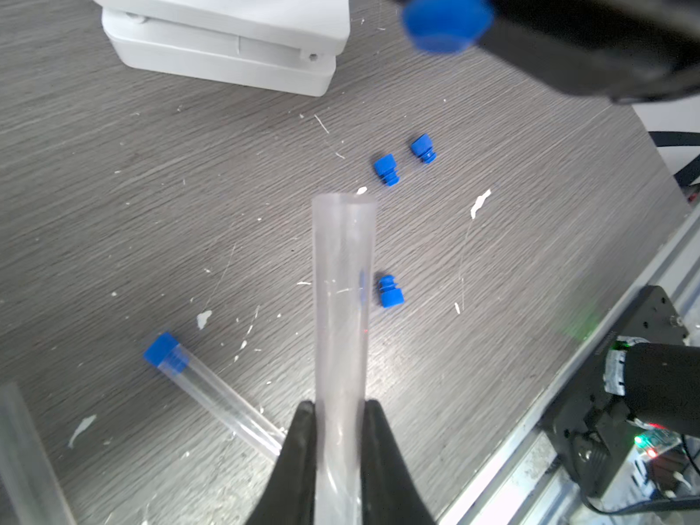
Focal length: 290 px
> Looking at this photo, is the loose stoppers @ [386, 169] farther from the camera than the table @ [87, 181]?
yep
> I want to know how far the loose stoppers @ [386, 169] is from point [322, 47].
approximately 3.5 inches
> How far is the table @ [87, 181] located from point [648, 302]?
approximately 19.1 inches
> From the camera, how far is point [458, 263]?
approximately 10.0 inches
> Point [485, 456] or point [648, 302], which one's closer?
point [485, 456]
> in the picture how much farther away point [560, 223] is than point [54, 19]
approximately 5.6 inches
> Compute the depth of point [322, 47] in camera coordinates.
approximately 7.2 inches
